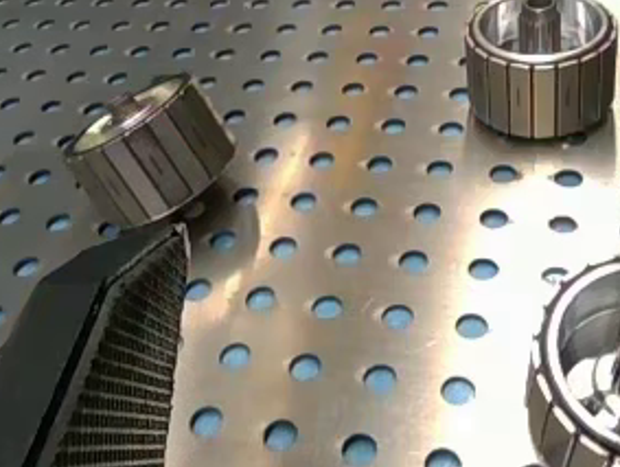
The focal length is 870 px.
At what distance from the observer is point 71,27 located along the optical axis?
0.986 ft

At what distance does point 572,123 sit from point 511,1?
36 millimetres

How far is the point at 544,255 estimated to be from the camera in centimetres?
19.5

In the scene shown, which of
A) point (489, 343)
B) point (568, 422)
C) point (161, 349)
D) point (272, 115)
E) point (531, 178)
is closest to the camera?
point (161, 349)

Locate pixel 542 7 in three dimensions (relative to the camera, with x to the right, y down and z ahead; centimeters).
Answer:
(5.9, -5.7, 21.3)

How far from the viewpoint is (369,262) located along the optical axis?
0.203m

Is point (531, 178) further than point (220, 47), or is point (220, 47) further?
point (220, 47)

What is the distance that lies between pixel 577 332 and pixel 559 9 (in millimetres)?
97

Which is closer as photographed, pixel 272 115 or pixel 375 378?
pixel 375 378

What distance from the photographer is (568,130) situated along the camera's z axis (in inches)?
8.36

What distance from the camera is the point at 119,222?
212 mm

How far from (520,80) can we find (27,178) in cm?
13.9

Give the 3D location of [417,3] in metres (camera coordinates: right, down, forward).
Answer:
(0.035, -0.074, 0.274)

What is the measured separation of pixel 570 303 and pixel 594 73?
2.92 inches

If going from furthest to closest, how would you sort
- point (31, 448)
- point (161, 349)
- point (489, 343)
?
point (489, 343) → point (161, 349) → point (31, 448)

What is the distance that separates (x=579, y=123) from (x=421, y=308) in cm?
6.4

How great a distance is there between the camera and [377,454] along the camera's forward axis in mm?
170

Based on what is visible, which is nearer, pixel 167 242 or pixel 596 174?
pixel 167 242

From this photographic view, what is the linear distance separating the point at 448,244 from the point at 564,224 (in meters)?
0.028

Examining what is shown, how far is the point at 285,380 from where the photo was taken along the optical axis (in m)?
0.185

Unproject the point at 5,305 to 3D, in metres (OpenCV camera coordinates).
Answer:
(-0.074, 0.017, 0.216)

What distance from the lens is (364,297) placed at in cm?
19.6

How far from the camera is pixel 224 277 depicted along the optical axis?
8.16 inches
